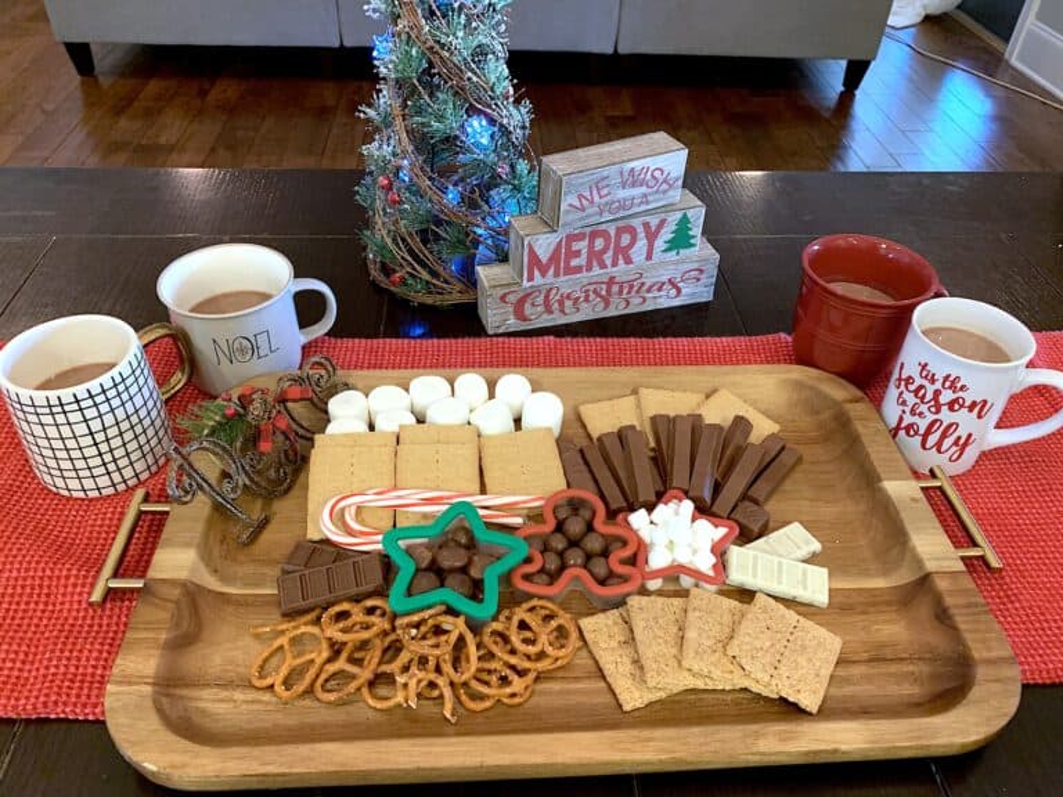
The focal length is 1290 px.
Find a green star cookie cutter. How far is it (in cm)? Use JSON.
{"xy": [444, 592], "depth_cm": 69.4}
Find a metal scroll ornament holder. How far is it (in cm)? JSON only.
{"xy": [253, 444], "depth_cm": 77.7}
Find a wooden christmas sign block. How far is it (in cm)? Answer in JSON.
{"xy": [593, 292], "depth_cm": 93.3}
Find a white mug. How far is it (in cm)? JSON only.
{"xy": [247, 325], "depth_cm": 82.0}
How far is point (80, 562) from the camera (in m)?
0.746
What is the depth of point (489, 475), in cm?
77.0
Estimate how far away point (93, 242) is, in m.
1.002
